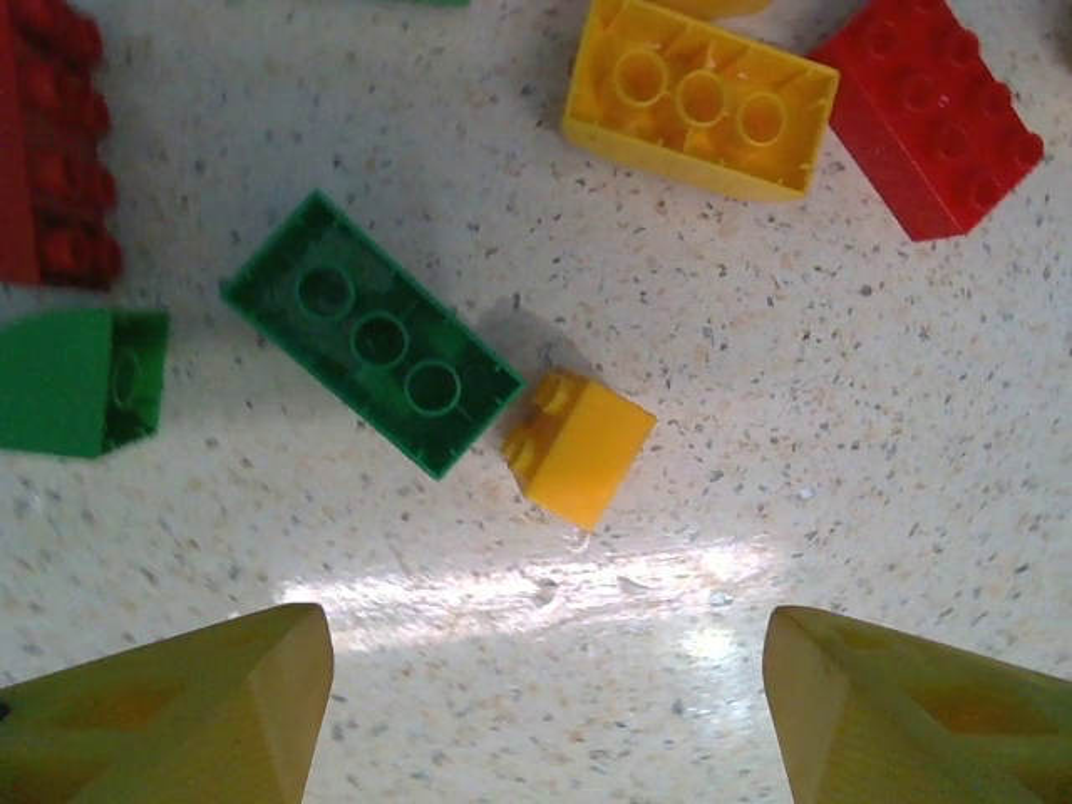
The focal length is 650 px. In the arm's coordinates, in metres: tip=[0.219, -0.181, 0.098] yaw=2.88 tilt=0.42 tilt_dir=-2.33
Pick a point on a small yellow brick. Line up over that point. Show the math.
Small yellow brick: at (578, 444)
Spot straight below the gripper: (480, 493)
Gap right in the image ≈ 0.019 m
Gap up in the image ≈ 0.019 m
Image right, in the arm's axes = (cos(yaw), sin(yaw)) = (cos(2.88), sin(2.88)) = (-0.966, 0.259)
Image up, in the arm's axes = (-sin(yaw), cos(yaw)) = (-0.259, -0.966)
Move = gap right × image right + gap up × image up = 0.019 × (-0.966, 0.259) + 0.019 × (-0.259, -0.966) = (-0.023, -0.013) m
Goal = tip + move = (0.219, -0.181) + (-0.023, -0.013) = (0.196, -0.194) m
Length of the move = √((-0.023)² + (-0.013)²) = 0.026 m
Already lined up (within 0.02 m)? 0.026 ≥ 0.02, so no
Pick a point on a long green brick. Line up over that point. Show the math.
Long green brick: at (374, 332)
Spot straight below the gripper: (480, 493)
Gap right in the image ≈ -0.026 m
Gap up in the image ≈ 0.045 m
Image right, in the arm's axes = (cos(yaw), sin(yaw)) = (cos(2.88), sin(2.88)) = (-0.966, 0.259)
Image up, in the arm's axes = (-sin(yaw), cos(yaw)) = (-0.259, -0.966)
Move = gap right × image right + gap up × image up = -0.026 × (-0.966, 0.259) + 0.045 × (-0.259, -0.966) = (0.013, -0.050) m
Goal = tip + move = (0.219, -0.181) + (0.013, -0.050) = (0.232, -0.231) m
Length of the move = √(0.013² + (-0.050)²) = 0.052 m
Already lined up (within 0.02 m)? 0.052 ≥ 0.02, so no
